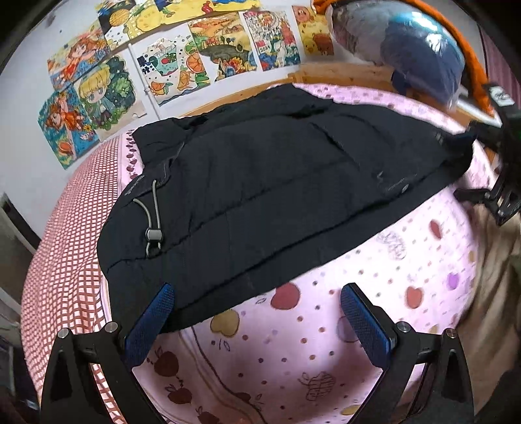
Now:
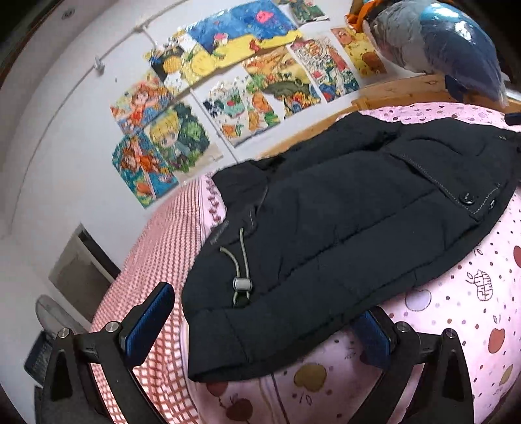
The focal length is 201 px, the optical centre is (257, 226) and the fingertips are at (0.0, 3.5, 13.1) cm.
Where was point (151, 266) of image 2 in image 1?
[71, 228]
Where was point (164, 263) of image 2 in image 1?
[83, 223]
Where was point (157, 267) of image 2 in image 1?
[76, 229]
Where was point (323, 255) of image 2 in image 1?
[231, 212]
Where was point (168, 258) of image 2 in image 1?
[86, 218]
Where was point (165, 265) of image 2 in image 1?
[83, 226]
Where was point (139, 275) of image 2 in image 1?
[59, 239]
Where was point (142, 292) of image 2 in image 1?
[63, 256]
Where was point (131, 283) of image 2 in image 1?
[52, 249]
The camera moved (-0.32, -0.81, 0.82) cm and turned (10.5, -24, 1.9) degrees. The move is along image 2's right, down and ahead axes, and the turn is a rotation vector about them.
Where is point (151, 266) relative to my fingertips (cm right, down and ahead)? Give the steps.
In image 1: (71, 228)
Lens distortion: too large to triangulate
Depth ≈ 30.4 cm
Right of the camera ≈ -17.9 cm
Down from the camera ≈ 6.7 cm
From the fingertips = (right, down, depth) − fingertips = (-17.9, 6.7, 30.4) − (0.0, 3.5, 13.1) = (-17.9, 3.2, 17.3) cm
Between the fingers? no
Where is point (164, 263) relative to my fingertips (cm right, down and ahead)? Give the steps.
In image 1: (83, 223)
Lens distortion: too large to triangulate
Depth ≈ 29.9 cm
Right of the camera ≈ -15.0 cm
Down from the camera ≈ 5.9 cm
From the fingertips = (right, down, depth) − fingertips = (-15.0, 5.9, 29.9) − (0.0, 3.5, 13.1) = (-15.0, 2.4, 16.8) cm
Between the fingers? no
